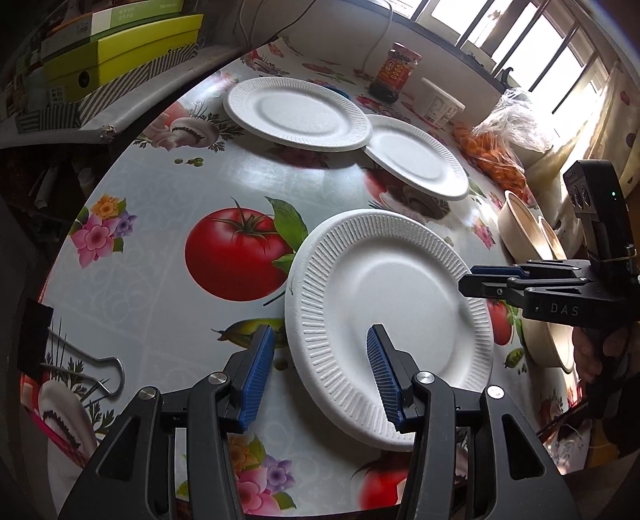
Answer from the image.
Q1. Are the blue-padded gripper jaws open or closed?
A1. Open

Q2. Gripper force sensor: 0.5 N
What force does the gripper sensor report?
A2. 0.5 N

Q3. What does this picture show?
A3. A gripper with blue pads is over a table with a fruit, vegetable and flower print, which holds white plates, bowls, a jar-like container and a clear bag of orange pieces, while a hand holds another black device at the right.

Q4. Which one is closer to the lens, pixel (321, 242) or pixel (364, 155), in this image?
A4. pixel (321, 242)

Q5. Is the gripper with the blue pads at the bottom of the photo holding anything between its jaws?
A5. No, nothing

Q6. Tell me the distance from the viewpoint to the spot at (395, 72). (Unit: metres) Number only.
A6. 0.35

